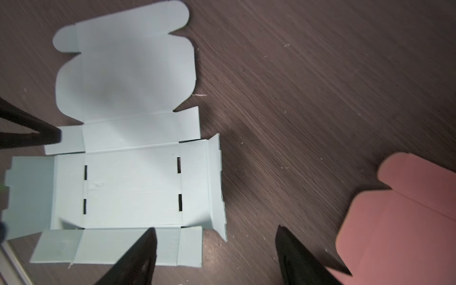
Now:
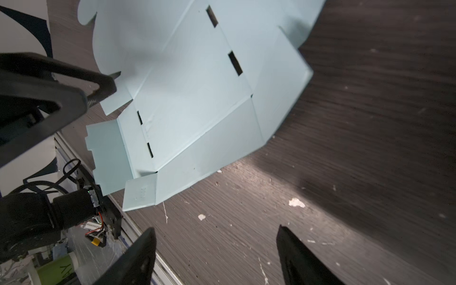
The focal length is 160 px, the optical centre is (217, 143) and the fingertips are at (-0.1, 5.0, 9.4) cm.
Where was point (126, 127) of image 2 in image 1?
[63, 171]
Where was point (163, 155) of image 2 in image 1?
[98, 220]
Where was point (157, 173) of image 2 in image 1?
[83, 231]
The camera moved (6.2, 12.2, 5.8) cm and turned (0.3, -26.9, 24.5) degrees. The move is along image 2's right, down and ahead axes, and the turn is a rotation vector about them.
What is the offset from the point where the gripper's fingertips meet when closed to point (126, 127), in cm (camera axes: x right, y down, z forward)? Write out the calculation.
In image 1: (63, 171)
Lens distortion: small
With the camera's turn undone = (63, 171) rotated by (-0.3, 26.9, -24.5) degrees = (184, 199)
Disparity in y = 199 - 127 = 72 px
Pixels from centre = 199 - 143 = 56 px
Depth = (focal length * move down - pixels from centre * move ahead) / disparity = (160 * 12.2 - 56 * 5.8) / 72 = (1952 - 324.8) / 72 = 1627.2 / 72 = 22.6 cm
Right of the camera: about -13.0 cm
Down from the camera: about -2.1 cm
From the fingertips = (right, down, depth) - fingertips = (-13.0, -2.1, 22.6) - (-0.1, 5.0, 9.4) = (-12.9, -7.1, 13.2) cm
Between the fingers? no
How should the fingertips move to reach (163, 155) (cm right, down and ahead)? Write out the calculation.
In image 1: (98, 220)
Lens distortion: small
With the camera's turn undone = (98, 220) rotated by (-0.3, 26.9, -24.5) degrees = (221, 231)
Disparity in y = 231 - 155 = 76 px
Pixels from centre = 231 - 143 = 88 px
Depth = (focal length * move down - pixels from centre * move ahead) / disparity = (160 * 12.2 - 88 * 5.8) / 76 = (1952 - 510.4) / 76 = 1441.6 / 76 = 19.0 cm
Right of the camera = (x - centre x) * depth / focal length = (163 - 217) * 19.0 / 160 = -6.4 cm
Down from the camera = (y - centre y) * depth / focal length = (155 - 143) * 19.0 / 160 = 1.4 cm
From the fingertips = (right, down, depth) - fingertips = (-6.4, 1.4, 19.0) - (-0.1, 5.0, 9.4) = (-6.3, -3.6, 9.6) cm
Between the fingers? no
